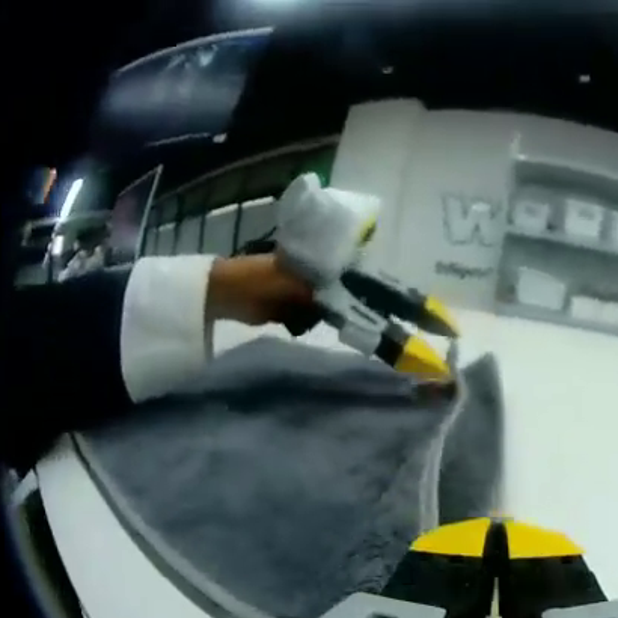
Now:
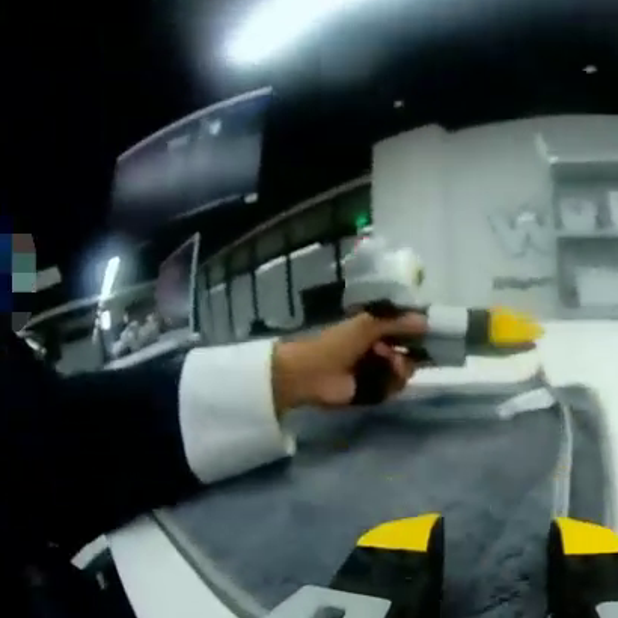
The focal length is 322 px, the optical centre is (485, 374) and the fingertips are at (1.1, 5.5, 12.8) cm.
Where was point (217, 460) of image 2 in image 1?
[146, 374]
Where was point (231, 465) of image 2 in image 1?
[157, 381]
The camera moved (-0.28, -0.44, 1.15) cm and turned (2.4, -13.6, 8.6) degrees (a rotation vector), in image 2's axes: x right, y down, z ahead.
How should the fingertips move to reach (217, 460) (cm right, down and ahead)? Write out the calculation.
In image 1: (146, 374)
Lens distortion: too large to triangulate
Depth: about 17.5 cm
Right of the camera: about -20.4 cm
Down from the camera: about 6.6 cm
From the fingertips = (right, down, depth) - fingertips = (-20.4, 6.6, 17.5) - (1.1, 5.5, 12.8) = (-21.5, 1.1, 4.7) cm
Is that point where the fingertips would close? no
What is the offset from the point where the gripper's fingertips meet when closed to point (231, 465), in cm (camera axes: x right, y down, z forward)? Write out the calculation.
In image 1: (157, 381)
Lens distortion: too large to triangulate
Depth: about 18.5 cm
Right of the camera: about -19.8 cm
Down from the camera: about 7.1 cm
From the fingertips = (right, down, depth) - fingertips = (-19.8, 7.1, 18.5) - (1.1, 5.5, 12.8) = (-20.9, 1.6, 5.7) cm
Is that point where the fingertips would close? no
